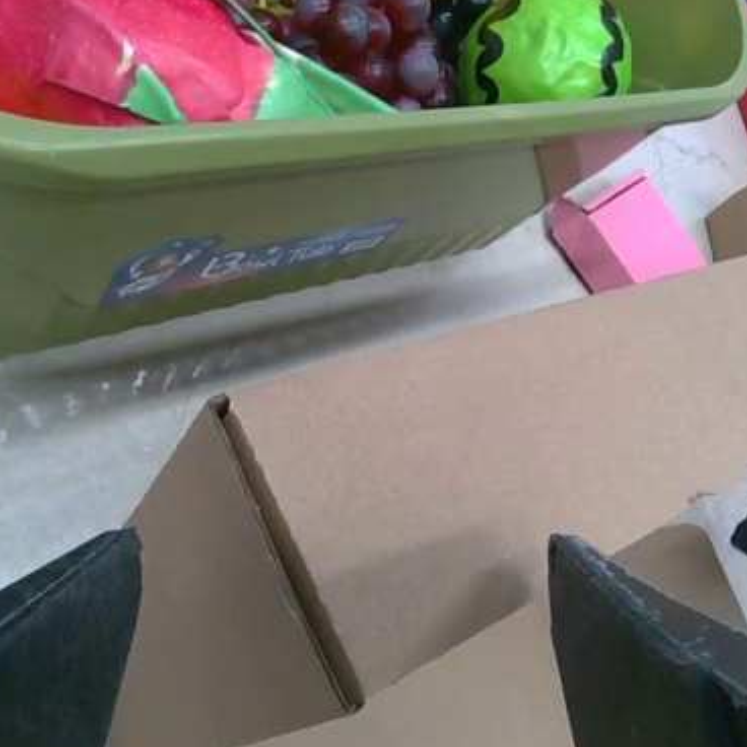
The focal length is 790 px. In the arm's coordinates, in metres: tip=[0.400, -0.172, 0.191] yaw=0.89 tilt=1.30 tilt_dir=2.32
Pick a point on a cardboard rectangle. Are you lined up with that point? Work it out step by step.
Cardboard rectangle: pixel (352, 514)
Spot straight below the gripper: (340, 549)
Error right in the image ≈ -0.001 m
Error up in the image ≈ 0.004 m
Image right, in the arm's axes = (cos(yaw), sin(yaw)) = (cos(0.89), sin(0.89)) = (0.629, 0.777)
Image up, in the arm's axes = (-sin(yaw), cos(yaw)) = (-0.777, 0.629)
Move = error right × image right + error up × image up = -0.001 × (0.629, 0.777) + 0.004 × (-0.777, 0.629) = (-0.004, 0.002) m
Target = tip + move = (0.400, -0.172) + (-0.004, 0.002) = (0.396, -0.170) m
Length of the move = √((-0.004)² + 0.002²) = 0.004 m
Lined up (within 0.02 m)? 0.004 < 0.02, so yes
